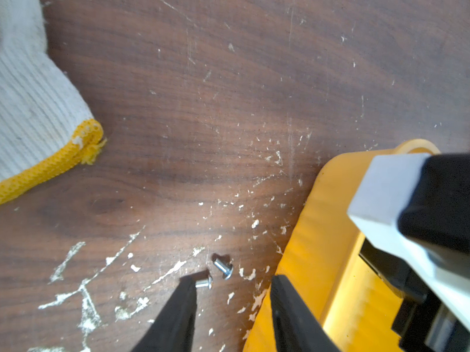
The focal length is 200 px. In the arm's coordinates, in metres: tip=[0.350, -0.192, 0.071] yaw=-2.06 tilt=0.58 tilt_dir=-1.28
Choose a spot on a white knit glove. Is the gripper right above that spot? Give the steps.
White knit glove: at (8, 115)
Going straight down, the gripper lands at: (198, 240)
Offset right in the image ≈ -0.094 m
Offset up in the image ≈ 0.077 m
Image right, in the arm's axes = (cos(yaw), sin(yaw)) = (cos(-2.06), sin(-2.06)) = (-0.470, -0.883)
Image up, in the arm's axes = (-sin(yaw), cos(yaw)) = (0.883, -0.470)
Move = offset right · image right + offset up · image up = -0.094 · (-0.470, -0.883) + 0.077 · (0.883, -0.470) = (0.112, 0.047) m
New position = tip + move = (0.350, -0.192) + (0.112, 0.047) = (0.462, -0.145) m
Length of the move = √(0.112² + 0.047²) = 0.121 m
Lined up (within 0.02 m)? 0.121 ≥ 0.02, so no
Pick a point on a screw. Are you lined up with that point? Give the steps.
Screw: at (204, 283)
Going straight down, the gripper lands at: (198, 240)
Offset right in the image ≈ 0.004 m
Offset up in the image ≈ -0.032 m
Image right, in the arm's axes = (cos(yaw), sin(yaw)) = (cos(-2.06), sin(-2.06)) = (-0.470, -0.883)
Image up, in the arm's axes = (-sin(yaw), cos(yaw)) = (0.883, -0.470)
Move = offset right · image right + offset up · image up = 0.004 · (-0.470, -0.883) + (-0.032) · (0.883, -0.470) = (-0.030, 0.012) m
New position = tip + move = (0.350, -0.192) + (-0.030, 0.012) = (0.320, -0.180) m
Length of the move = √((-0.030)² + 0.012²) = 0.032 m
Lined up (within 0.02 m)? 0.032 ≥ 0.02, so no
